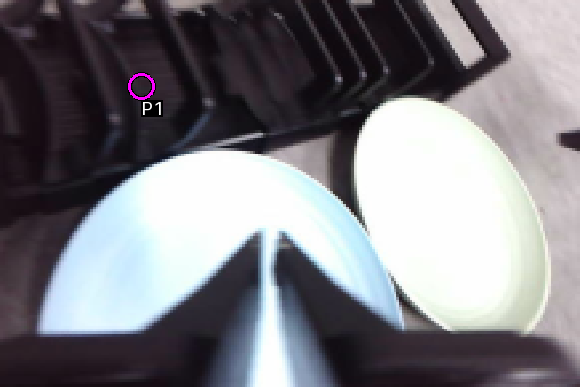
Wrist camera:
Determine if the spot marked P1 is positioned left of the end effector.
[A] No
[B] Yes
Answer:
B
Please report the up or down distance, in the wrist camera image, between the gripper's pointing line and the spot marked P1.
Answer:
up by 1.5 centimeters
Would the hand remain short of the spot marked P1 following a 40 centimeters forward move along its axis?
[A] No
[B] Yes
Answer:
A
